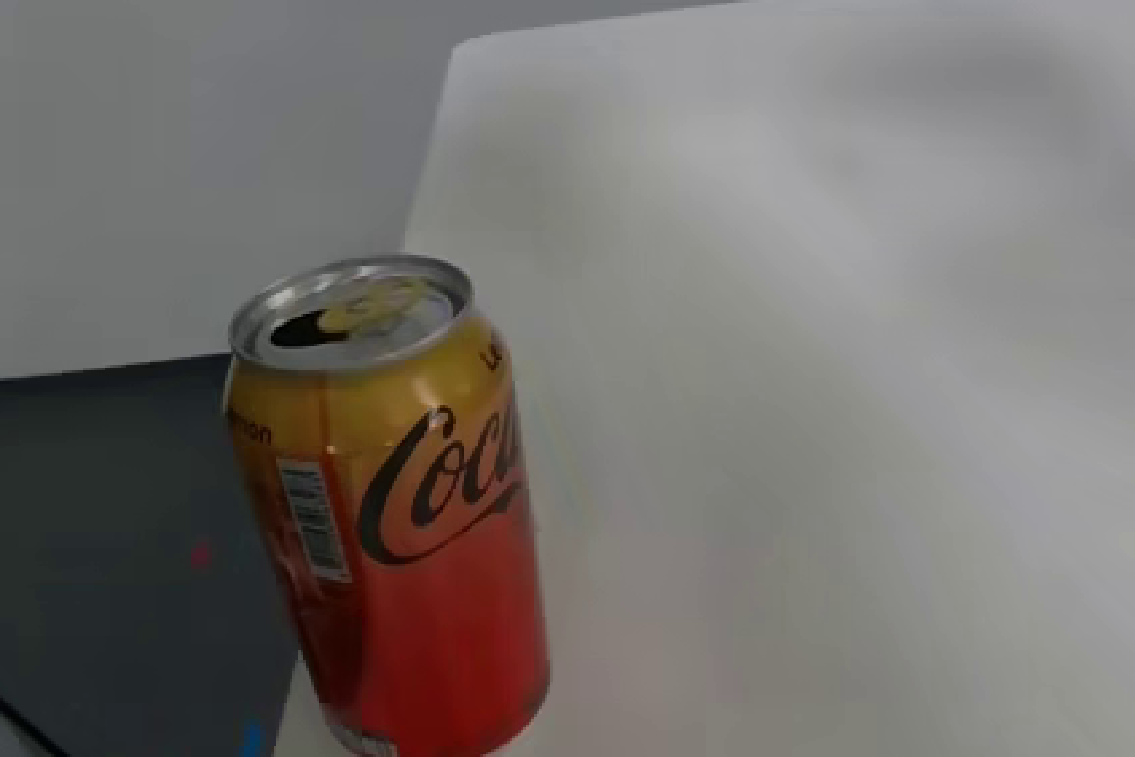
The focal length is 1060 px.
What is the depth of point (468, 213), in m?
0.607
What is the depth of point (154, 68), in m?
1.826
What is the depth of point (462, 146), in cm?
70.3
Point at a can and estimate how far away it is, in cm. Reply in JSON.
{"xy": [382, 452], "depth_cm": 22.5}
